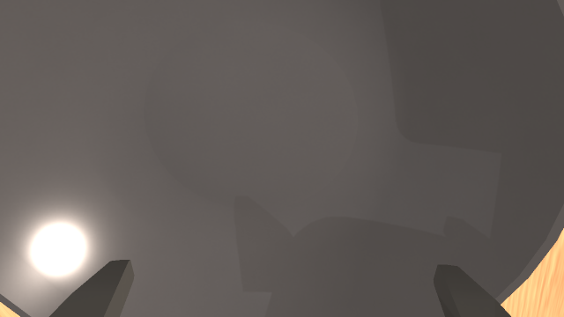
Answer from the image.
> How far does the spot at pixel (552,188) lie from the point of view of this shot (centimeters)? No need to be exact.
~11 centimeters
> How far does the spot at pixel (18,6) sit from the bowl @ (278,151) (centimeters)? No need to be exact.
~8 centimeters
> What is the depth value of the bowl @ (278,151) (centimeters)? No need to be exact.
~15 centimeters
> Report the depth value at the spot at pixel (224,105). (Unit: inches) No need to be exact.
~5 inches
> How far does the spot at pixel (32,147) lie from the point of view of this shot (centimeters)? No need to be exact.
~13 centimeters
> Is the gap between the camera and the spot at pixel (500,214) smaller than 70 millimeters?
no
